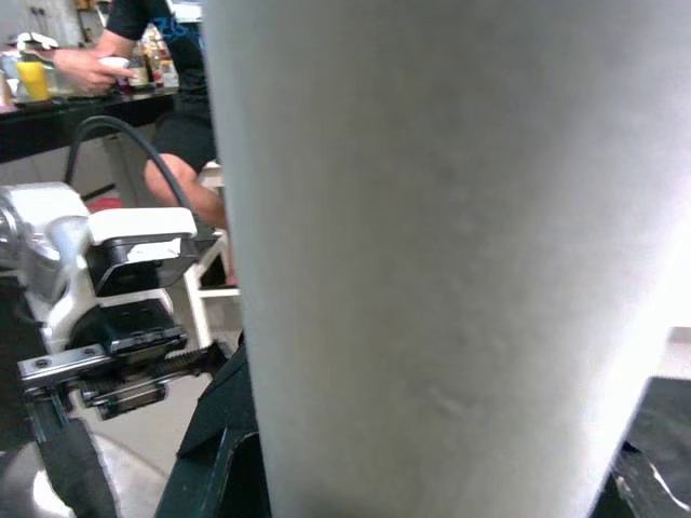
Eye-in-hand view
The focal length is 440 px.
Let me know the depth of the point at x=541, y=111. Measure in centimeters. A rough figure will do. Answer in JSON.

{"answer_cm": 4}

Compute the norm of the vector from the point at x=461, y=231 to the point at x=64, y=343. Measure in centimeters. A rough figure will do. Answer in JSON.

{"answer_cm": 26}

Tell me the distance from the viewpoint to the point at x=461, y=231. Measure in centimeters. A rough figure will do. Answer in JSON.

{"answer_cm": 4}

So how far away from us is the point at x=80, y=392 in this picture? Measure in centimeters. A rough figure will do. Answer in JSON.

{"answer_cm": 22}

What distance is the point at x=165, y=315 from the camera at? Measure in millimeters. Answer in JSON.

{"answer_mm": 235}

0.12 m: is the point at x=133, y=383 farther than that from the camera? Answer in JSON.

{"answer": true}

